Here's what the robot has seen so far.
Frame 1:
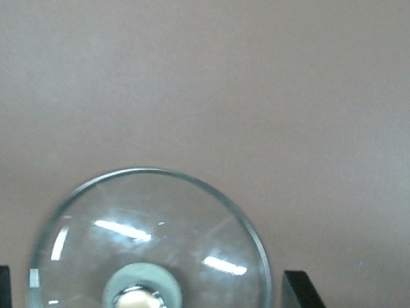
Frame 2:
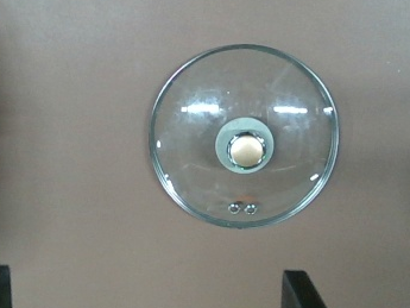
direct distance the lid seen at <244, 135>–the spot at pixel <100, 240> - 25.0 centimetres
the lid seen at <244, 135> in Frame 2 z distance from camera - 54.8 centimetres
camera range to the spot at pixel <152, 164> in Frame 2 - 60.3 centimetres
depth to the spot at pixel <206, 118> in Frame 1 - 46.4 centimetres
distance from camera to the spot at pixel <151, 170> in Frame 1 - 46.3 centimetres
